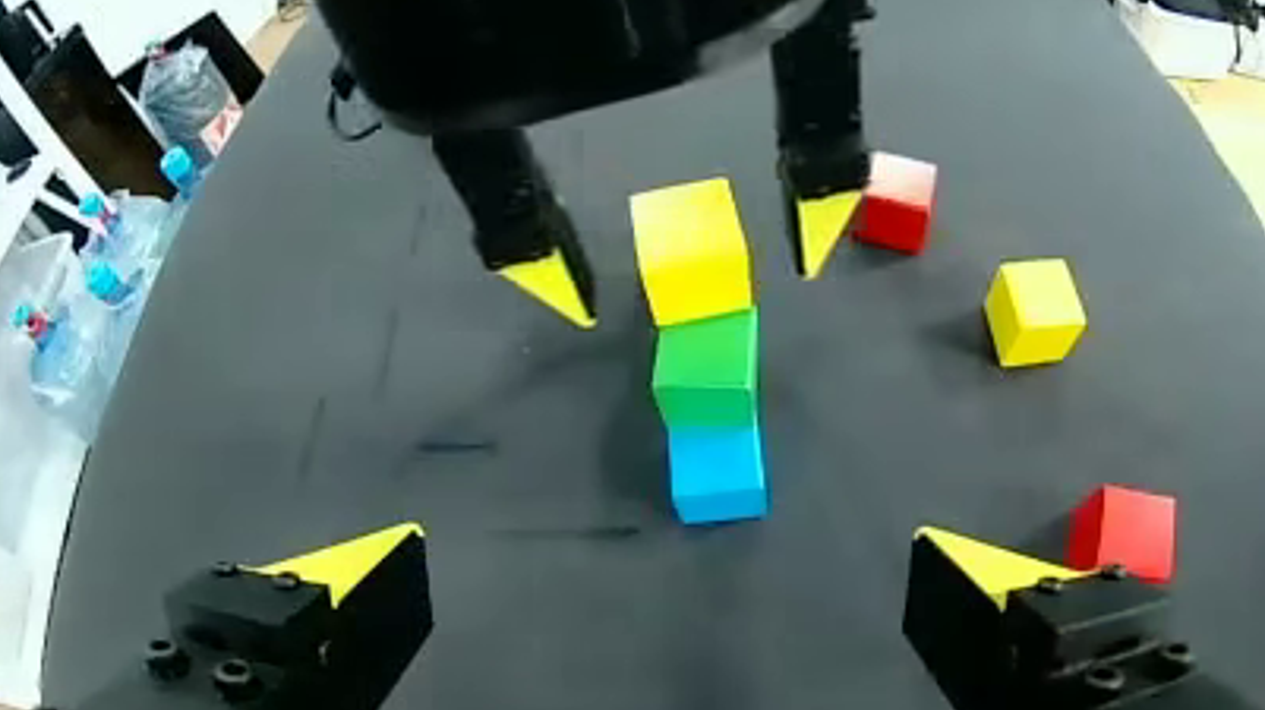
### In a swap of the green cube at (708, 361) and the yellow cube at (1036, 320), is the yellow cube at (1036, 320)'s trip across the image toward the right or left?
left

### If you swept your eyes down from the top edge of the picture, which of the yellow cube at (1036, 320) or the red cube at (897, 203) would you come to first?
the red cube

### For an arm entering from the left edge of the camera's view, which of the yellow cube at (1036, 320) or the green cube at (708, 361) is first in line?
the green cube

